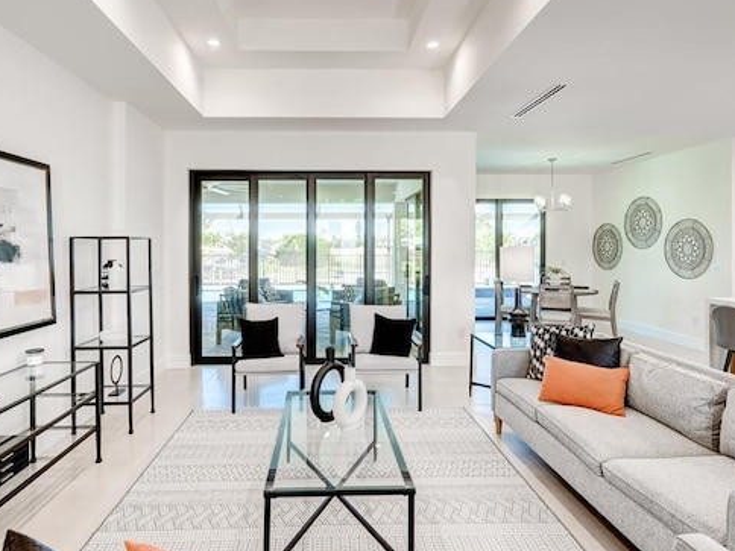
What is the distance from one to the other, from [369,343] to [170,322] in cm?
242

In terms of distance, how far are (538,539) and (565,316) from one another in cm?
503

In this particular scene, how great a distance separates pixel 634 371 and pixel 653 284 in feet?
17.5

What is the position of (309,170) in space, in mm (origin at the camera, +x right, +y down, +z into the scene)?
(-690, -1224, 5396)

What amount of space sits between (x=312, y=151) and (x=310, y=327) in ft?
6.76

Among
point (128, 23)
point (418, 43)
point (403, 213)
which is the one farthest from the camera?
point (403, 213)

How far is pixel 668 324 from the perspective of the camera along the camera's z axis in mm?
7227

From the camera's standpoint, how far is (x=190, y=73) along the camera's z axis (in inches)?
164

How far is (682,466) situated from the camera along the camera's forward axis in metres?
2.15

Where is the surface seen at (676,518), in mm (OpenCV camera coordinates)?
(1133, 892, 1837)

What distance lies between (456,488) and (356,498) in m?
0.59

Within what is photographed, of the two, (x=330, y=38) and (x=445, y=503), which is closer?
(x=445, y=503)

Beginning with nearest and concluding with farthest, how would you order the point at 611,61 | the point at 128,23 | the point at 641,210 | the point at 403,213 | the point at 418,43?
1. the point at 128,23
2. the point at 611,61
3. the point at 418,43
4. the point at 403,213
5. the point at 641,210

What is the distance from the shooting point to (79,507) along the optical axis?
2509mm

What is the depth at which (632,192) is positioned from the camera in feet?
25.9

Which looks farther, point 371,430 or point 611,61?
point 611,61

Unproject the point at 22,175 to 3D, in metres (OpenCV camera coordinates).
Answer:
(-2.17, -0.63, 2.82)

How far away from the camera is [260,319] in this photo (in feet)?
15.3

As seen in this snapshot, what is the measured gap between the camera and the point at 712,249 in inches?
253

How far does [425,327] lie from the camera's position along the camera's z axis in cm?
561

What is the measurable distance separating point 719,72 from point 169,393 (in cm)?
536

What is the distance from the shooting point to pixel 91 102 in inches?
146

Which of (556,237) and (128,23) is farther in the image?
(556,237)
